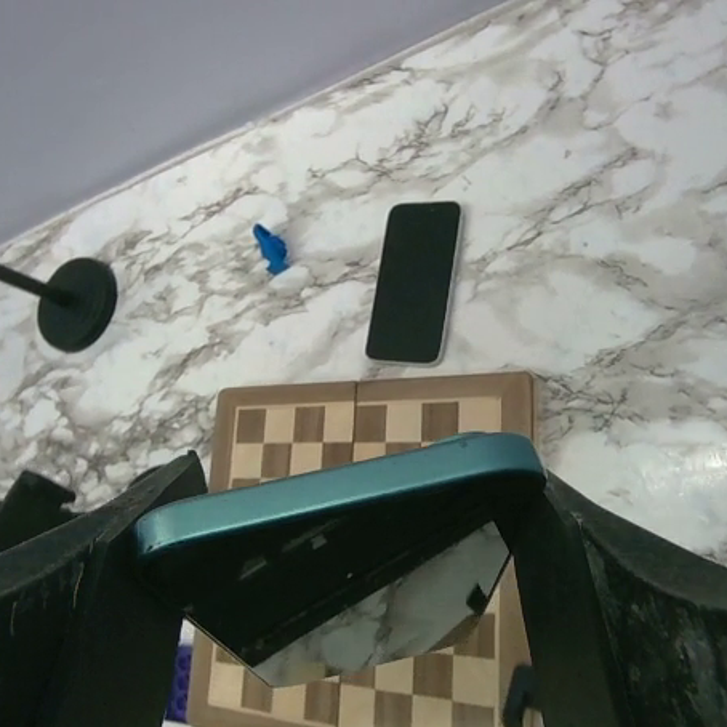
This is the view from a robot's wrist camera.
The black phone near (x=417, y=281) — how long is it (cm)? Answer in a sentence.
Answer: It's about 14.6 cm long.
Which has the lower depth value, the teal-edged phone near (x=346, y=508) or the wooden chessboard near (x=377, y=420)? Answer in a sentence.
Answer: The nearer one is the teal-edged phone.
